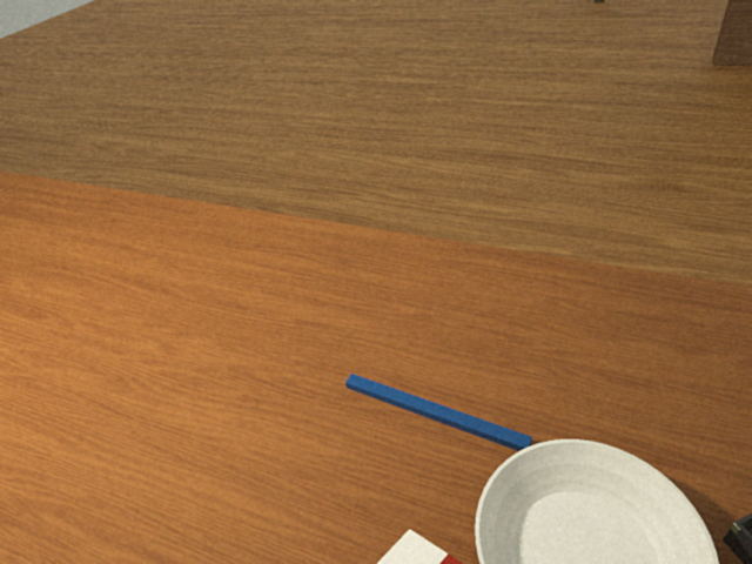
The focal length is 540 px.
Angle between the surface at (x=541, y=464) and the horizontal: 50 deg
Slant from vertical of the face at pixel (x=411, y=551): 60 deg
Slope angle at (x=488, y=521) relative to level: 52 deg
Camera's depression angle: 41 deg
